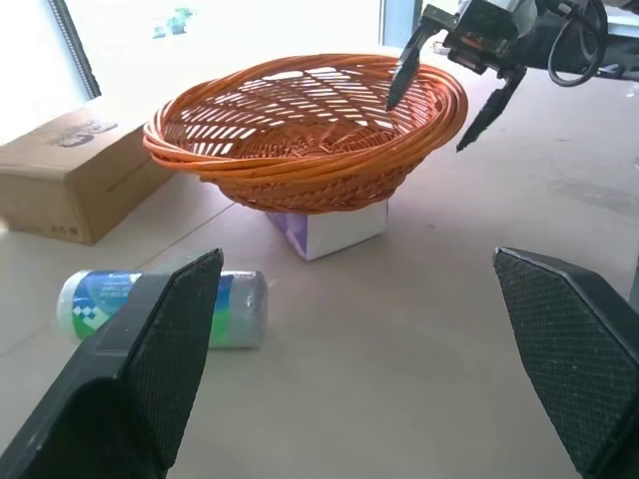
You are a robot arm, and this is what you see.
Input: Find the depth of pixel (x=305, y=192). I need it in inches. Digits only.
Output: 10.9
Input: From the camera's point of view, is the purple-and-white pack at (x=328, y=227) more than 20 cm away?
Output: Yep.
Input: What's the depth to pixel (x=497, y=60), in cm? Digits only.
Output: 31.1
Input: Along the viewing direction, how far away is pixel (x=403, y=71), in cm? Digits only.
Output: 32.9
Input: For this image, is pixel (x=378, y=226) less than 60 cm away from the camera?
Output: Yep.
